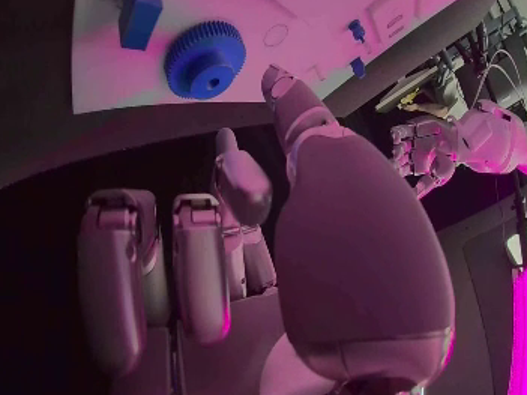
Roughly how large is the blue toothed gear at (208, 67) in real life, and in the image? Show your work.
Real span ≈ 4.5 cm
Edge pixels: (189, 28), (220, 91)
Apparent span = √((220 - 189)² + (91 - 28)²) = 70 px
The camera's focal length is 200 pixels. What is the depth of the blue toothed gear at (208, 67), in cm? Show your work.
Distance = focal length · real span / apparent span = 200 · 4.5 / 70 = 12.9 cm
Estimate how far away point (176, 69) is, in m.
0.117
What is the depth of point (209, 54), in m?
0.120
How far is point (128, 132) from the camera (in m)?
0.162
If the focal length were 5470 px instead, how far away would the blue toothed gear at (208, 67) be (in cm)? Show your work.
Distance = focal length · real span / apparent span = 5470 · 4.5 / 70 = 351.6 cm
